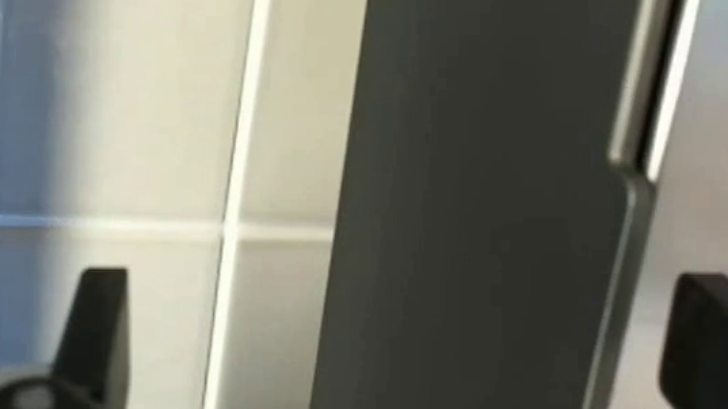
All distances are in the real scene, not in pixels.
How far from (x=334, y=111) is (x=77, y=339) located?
0.989ft

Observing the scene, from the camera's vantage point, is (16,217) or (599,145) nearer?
(599,145)

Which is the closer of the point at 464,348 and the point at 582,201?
the point at 582,201

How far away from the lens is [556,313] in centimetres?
18.6

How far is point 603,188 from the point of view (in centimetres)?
17.5

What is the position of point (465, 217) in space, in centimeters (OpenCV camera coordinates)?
(2.1, 0.3, 21.6)

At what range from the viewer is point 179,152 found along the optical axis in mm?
402

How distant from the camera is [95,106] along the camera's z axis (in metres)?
0.382

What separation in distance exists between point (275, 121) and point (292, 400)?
0.444ft

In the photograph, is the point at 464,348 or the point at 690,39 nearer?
the point at 690,39

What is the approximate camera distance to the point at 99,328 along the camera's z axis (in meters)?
0.131

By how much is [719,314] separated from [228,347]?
313 millimetres

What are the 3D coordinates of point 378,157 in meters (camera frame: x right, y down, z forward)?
(0.003, -0.012, 0.259)

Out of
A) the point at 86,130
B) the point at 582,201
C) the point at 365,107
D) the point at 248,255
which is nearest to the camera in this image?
the point at 582,201

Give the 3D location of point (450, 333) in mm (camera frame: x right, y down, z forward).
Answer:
(18, 28, 221)

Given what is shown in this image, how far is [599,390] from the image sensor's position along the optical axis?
0.180m

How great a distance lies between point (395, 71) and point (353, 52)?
17.0 centimetres

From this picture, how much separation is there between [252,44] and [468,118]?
20.0cm

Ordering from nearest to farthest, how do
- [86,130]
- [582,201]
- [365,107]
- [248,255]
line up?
[582,201] < [365,107] < [86,130] < [248,255]

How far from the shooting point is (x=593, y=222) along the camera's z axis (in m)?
0.178

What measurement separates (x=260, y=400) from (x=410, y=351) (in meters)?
0.233

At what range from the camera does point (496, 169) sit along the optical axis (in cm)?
20.5

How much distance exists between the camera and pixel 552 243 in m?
0.188
